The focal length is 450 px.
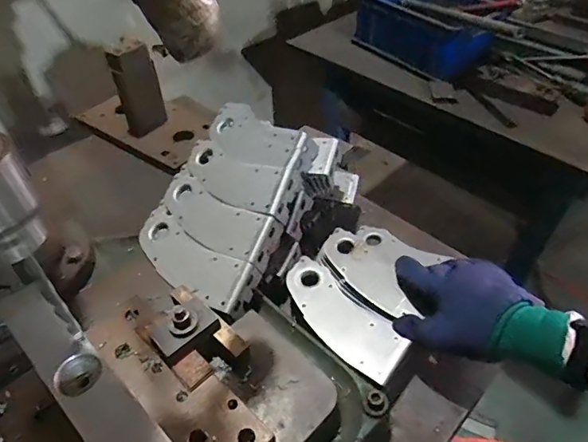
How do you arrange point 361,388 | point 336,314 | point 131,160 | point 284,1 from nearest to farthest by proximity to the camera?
1. point 361,388
2. point 336,314
3. point 131,160
4. point 284,1

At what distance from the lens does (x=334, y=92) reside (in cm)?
123.7

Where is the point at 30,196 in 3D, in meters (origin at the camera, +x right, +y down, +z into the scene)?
(-0.150, -0.014, 0.257)

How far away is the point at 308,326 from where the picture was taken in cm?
51.4

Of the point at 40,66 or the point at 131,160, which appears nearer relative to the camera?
the point at 131,160

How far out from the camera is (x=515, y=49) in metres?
1.009

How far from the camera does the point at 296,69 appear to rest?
1.644 metres

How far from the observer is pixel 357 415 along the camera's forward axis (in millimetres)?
451

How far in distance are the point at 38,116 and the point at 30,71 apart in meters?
0.112

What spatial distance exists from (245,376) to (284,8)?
141.4 cm

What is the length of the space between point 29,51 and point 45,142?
23.3 cm

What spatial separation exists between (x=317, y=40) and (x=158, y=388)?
1042mm

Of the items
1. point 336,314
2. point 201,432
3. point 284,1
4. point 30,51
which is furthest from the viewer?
point 284,1

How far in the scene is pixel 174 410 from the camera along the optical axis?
401mm

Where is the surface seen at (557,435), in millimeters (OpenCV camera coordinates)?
(631, 513, 1081)

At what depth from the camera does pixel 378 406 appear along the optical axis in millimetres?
441

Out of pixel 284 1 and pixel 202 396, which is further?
pixel 284 1

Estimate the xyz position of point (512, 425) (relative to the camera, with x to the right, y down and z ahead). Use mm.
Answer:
(550, 514, 1133)

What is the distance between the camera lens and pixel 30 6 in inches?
40.36

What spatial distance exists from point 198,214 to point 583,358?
0.432 m

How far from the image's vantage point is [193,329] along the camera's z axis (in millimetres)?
434

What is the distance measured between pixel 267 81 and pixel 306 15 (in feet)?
0.902

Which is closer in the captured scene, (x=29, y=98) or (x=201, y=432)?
(x=201, y=432)
